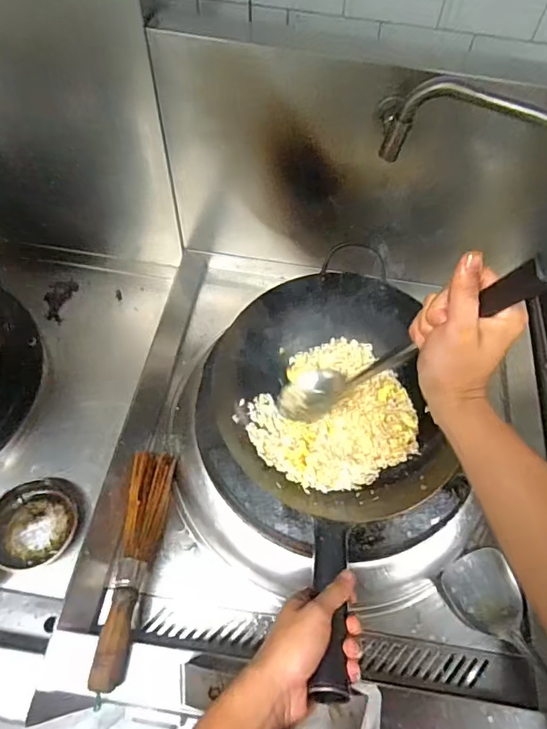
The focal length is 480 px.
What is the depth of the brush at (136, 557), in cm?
58.4
